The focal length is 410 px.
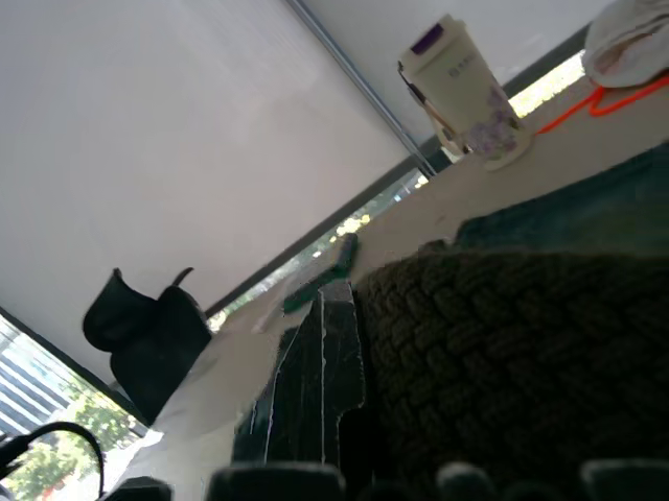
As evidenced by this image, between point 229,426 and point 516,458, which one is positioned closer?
point 516,458

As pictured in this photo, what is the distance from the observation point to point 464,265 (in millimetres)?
82

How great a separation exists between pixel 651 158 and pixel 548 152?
0.155 m

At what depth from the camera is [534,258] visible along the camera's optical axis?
0.082 m

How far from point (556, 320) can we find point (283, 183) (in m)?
0.967

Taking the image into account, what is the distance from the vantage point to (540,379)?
65 millimetres

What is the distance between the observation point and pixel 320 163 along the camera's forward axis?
37.77 inches

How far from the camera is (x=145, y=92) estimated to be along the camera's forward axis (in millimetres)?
988

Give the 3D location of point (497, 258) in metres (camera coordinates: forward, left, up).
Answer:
(0.082, -0.032, -0.002)

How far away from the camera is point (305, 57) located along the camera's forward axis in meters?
0.876

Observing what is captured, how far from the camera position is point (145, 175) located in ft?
3.623

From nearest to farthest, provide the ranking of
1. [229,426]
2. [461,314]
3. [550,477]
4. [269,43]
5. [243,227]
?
[550,477]
[461,314]
[229,426]
[269,43]
[243,227]

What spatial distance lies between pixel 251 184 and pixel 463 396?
1009 mm

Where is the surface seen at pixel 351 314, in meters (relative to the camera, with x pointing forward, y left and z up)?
(0.081, -0.003, -0.013)

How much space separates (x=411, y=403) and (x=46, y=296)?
1810mm

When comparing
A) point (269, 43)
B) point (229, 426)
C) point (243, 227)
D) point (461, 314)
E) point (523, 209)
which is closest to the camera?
point (461, 314)

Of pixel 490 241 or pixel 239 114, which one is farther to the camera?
pixel 239 114

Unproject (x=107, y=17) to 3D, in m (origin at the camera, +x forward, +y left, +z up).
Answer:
(0.917, 0.531, 0.532)

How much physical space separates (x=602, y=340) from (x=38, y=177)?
59.24 inches

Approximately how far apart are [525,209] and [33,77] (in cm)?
123.8

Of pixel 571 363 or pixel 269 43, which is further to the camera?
pixel 269 43

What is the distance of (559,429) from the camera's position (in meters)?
0.060

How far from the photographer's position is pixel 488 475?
0.061 m
